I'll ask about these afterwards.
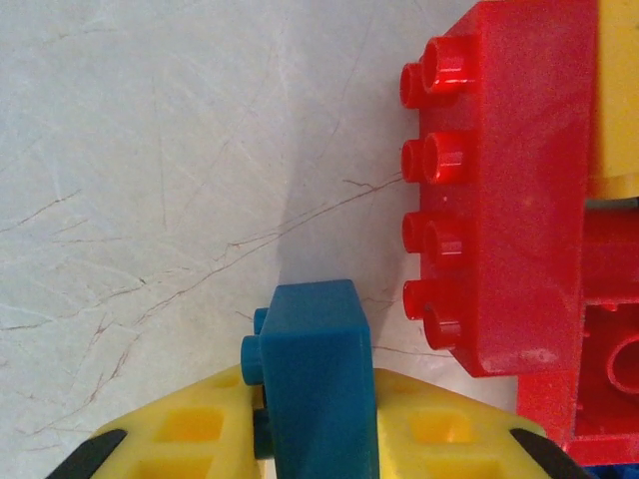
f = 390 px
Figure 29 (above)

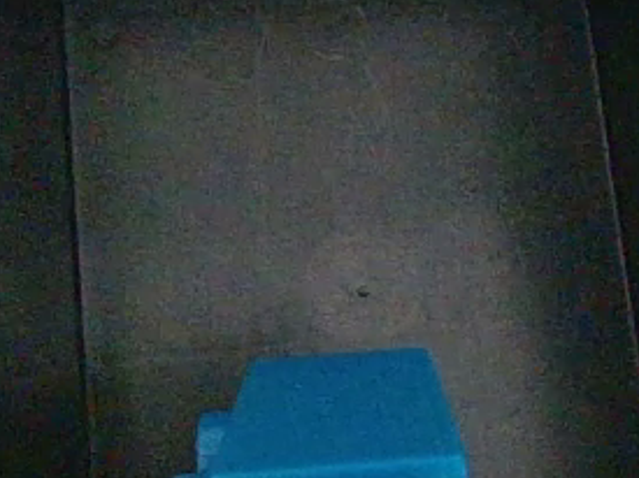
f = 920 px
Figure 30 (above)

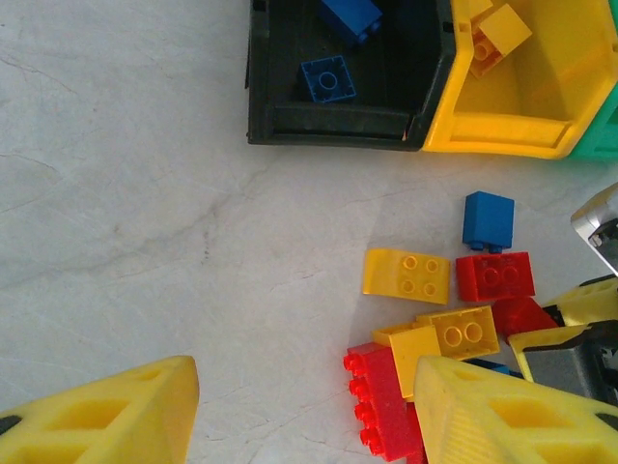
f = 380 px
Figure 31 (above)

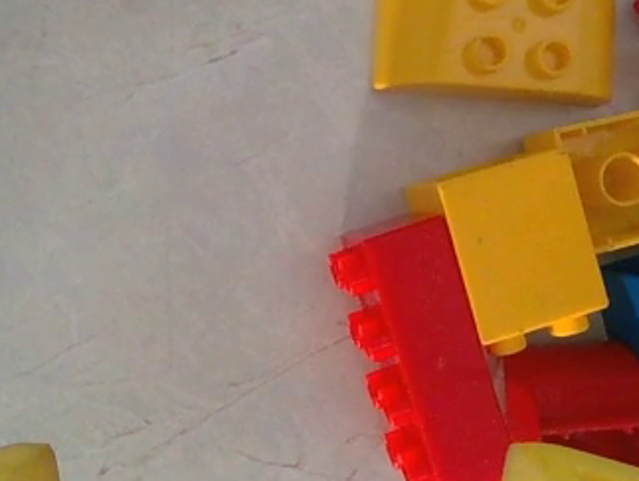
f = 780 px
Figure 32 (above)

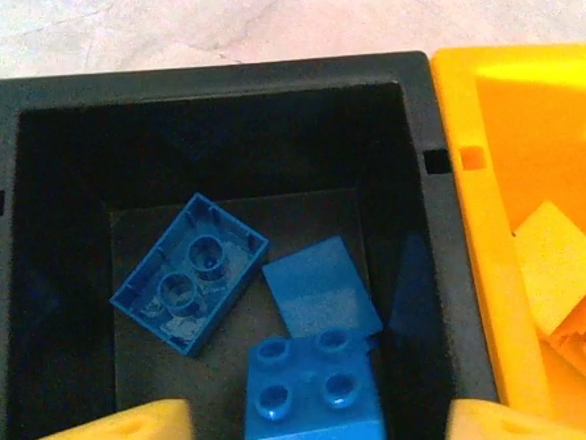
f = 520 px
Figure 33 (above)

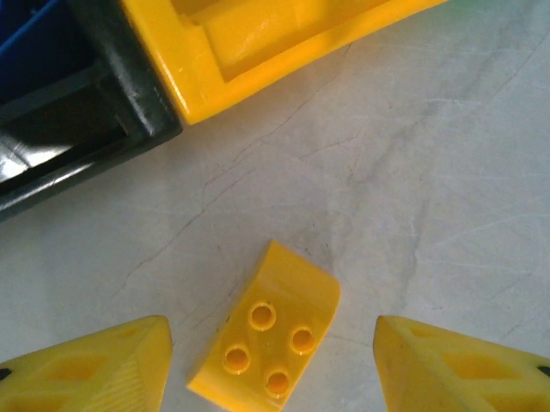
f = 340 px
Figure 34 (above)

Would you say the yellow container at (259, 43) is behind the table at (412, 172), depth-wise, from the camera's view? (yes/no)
no
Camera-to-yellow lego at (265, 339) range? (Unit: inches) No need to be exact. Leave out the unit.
4
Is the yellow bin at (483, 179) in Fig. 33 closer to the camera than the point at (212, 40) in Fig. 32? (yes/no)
yes
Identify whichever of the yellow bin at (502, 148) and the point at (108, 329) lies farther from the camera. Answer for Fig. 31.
yellow bin at (502, 148)
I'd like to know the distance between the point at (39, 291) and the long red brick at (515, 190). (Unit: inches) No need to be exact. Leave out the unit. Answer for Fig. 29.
4
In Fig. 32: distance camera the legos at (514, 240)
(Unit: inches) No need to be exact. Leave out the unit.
7
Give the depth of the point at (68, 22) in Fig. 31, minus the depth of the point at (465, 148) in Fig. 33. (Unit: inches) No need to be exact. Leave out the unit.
5
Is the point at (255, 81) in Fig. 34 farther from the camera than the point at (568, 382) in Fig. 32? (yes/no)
no
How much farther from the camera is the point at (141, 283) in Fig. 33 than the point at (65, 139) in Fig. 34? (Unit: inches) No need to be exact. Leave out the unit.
3
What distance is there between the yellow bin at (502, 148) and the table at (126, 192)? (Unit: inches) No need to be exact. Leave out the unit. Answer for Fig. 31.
10
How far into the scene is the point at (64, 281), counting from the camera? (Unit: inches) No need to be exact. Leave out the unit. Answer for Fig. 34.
5
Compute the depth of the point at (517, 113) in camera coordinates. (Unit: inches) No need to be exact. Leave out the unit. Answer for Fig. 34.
6
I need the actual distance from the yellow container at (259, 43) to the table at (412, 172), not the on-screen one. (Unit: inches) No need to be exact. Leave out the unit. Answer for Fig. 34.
3
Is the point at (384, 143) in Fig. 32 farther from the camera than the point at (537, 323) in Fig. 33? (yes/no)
yes
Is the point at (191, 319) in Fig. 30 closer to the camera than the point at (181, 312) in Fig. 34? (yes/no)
no
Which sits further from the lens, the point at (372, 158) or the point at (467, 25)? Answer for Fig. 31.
point at (372, 158)
